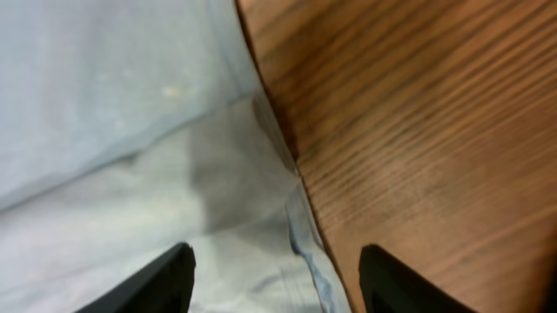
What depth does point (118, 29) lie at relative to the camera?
10.8 centimetres

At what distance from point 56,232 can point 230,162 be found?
0.365ft

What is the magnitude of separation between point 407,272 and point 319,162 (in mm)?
63

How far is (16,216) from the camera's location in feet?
0.497

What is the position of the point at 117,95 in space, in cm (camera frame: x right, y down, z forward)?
(-6.8, -2.6, 11.9)

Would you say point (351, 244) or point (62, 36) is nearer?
point (62, 36)

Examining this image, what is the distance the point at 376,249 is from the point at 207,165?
0.080m

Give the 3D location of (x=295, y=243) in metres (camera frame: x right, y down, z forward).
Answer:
(0.010, 0.045, 0.145)

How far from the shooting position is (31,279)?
6.78 inches

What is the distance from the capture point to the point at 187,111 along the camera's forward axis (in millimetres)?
120

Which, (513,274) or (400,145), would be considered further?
(513,274)

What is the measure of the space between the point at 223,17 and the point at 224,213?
8.9 centimetres

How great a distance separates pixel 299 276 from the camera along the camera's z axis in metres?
0.155

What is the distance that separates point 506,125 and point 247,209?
4.62 inches

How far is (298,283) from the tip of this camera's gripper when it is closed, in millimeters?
74

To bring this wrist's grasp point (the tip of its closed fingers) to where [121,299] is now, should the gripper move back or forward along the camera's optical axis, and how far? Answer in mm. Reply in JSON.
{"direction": "back", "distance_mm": 37}

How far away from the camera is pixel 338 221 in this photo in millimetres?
140

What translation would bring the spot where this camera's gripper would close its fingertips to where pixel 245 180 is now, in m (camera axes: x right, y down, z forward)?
(-0.014, -0.023, 0.038)

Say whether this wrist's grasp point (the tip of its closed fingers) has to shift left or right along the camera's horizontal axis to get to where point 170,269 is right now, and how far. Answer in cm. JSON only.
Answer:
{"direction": "left", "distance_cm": 2.9}

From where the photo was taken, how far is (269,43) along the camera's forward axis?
0.107 metres

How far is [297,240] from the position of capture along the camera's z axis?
5.69 inches

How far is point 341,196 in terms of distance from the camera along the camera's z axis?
0.133 metres

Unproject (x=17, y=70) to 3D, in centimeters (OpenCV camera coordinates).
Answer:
(-10.8, -3.5, 11.7)

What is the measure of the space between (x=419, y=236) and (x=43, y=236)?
202mm
